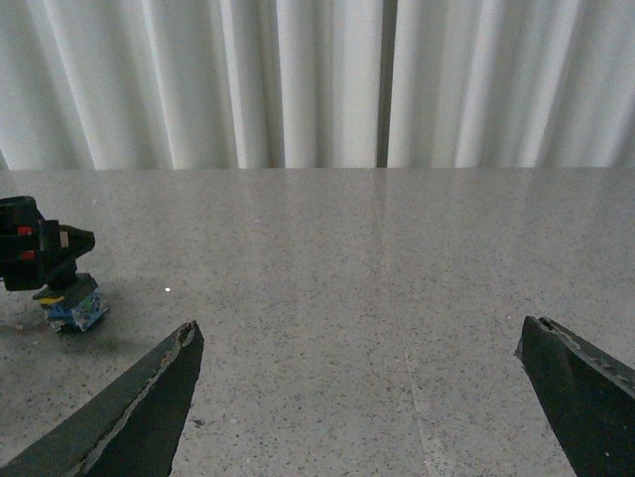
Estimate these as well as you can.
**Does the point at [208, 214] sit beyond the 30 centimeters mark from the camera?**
yes

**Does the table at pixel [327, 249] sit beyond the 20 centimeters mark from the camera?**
yes

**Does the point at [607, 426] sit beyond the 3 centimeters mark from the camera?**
yes

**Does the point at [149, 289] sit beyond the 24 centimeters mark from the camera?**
yes

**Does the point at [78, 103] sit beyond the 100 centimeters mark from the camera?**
no

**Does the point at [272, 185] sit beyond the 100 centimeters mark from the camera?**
no

